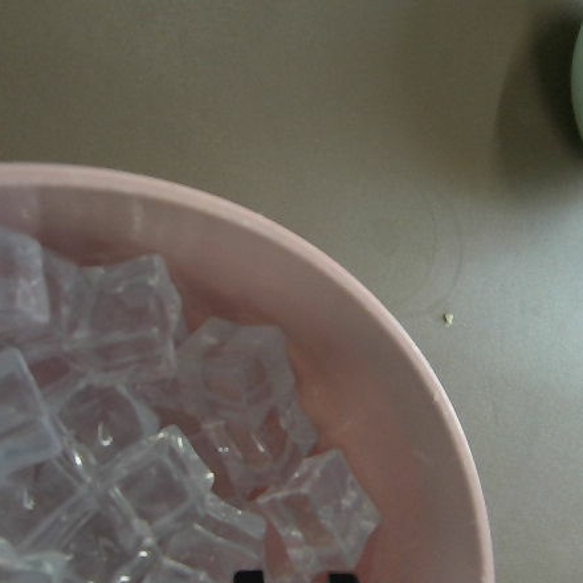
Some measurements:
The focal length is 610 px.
estimated width of the ice located at column 322, row 513: 2.5 cm
